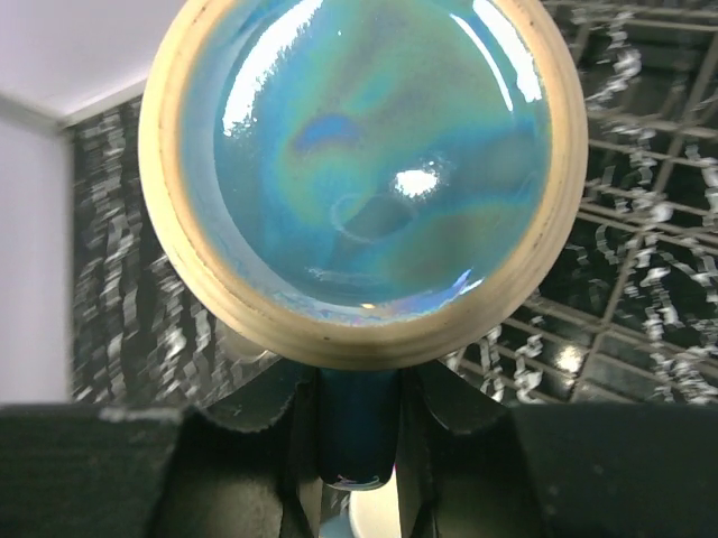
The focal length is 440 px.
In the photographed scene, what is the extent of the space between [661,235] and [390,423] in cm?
41.6

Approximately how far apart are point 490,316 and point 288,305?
36mm

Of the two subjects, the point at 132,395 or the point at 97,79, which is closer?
the point at 132,395

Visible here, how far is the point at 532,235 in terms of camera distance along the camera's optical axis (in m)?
0.078

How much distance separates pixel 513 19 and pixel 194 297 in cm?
61.2

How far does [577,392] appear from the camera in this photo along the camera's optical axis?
1.378ft

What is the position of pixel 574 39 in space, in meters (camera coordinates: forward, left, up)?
(0.457, -0.222, 0.246)

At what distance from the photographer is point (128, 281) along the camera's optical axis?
683 mm

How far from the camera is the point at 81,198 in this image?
2.476ft

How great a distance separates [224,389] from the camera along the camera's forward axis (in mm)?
585

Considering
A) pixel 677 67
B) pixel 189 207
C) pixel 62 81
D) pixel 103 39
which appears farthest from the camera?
pixel 62 81

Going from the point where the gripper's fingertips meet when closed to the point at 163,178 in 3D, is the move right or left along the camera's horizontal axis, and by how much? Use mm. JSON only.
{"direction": "left", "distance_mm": 33}

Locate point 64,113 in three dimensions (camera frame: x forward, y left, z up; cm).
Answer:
(80.2, 55.3, 29.6)

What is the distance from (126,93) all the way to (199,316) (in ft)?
1.389

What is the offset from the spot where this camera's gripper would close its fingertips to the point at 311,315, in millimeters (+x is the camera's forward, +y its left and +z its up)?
(-72, 7, 12)

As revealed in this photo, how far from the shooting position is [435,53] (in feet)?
0.266

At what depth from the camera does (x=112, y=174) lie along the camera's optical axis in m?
0.728

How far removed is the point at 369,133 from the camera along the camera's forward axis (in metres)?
0.082

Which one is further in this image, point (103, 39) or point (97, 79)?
point (97, 79)

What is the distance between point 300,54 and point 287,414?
0.065 meters

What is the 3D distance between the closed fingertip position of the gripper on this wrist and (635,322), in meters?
0.364

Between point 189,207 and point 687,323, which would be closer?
point 189,207

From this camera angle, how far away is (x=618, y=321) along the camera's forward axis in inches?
16.24

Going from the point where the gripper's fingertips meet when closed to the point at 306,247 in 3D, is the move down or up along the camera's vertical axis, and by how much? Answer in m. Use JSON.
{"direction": "up", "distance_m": 0.024}

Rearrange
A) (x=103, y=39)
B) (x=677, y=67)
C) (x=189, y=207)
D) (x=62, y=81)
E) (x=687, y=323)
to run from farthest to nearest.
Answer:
1. (x=62, y=81)
2. (x=103, y=39)
3. (x=677, y=67)
4. (x=687, y=323)
5. (x=189, y=207)

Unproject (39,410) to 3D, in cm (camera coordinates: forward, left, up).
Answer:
(3.5, 2.6, -1.1)

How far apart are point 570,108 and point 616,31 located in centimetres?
47.6
